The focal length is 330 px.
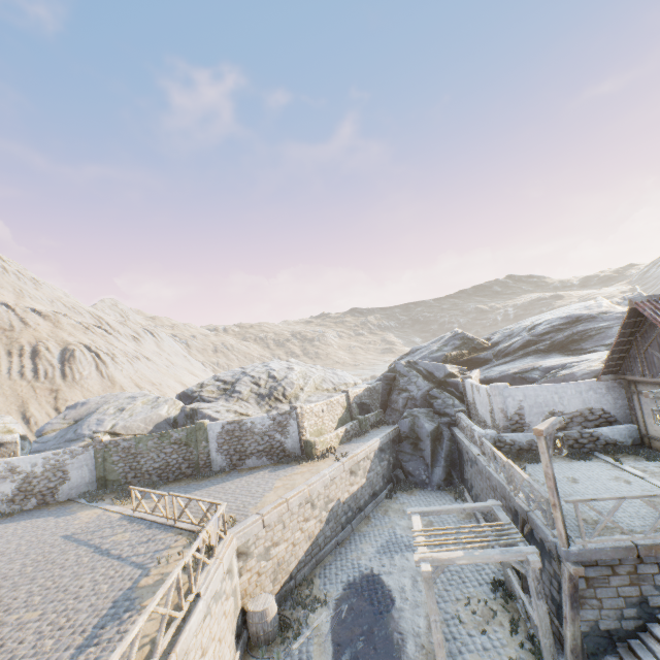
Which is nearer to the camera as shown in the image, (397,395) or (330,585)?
(330,585)

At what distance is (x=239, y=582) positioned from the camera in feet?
38.1

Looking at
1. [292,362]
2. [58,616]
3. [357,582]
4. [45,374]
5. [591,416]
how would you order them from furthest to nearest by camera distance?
[45,374], [292,362], [591,416], [357,582], [58,616]

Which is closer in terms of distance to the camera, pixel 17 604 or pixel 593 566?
pixel 593 566

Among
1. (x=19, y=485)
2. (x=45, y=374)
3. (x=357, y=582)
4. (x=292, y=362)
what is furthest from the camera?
(x=45, y=374)

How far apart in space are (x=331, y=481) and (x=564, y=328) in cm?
2324

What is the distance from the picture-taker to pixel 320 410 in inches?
886

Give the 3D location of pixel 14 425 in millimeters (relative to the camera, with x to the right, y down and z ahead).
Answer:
(-23330, 7064, 24438)

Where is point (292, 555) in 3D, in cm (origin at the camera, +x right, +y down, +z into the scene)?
(-157, 942, 1379)

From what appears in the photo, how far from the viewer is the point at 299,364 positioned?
125 ft

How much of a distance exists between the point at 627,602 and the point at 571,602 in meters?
1.25

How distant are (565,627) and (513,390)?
8.95 metres

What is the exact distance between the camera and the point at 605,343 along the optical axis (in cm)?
2325

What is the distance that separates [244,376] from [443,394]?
58.6 ft

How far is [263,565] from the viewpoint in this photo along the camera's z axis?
12.5 m

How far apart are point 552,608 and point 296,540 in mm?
9166

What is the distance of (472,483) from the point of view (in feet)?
57.4

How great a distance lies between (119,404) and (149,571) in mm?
18525

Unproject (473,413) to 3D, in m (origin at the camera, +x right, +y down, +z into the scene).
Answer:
(8.91, 5.14, 20.44)

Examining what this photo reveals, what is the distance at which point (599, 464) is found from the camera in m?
12.8

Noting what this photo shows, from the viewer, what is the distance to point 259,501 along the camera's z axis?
14.6 metres

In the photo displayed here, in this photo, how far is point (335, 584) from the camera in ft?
43.8

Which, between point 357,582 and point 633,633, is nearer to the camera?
point 633,633
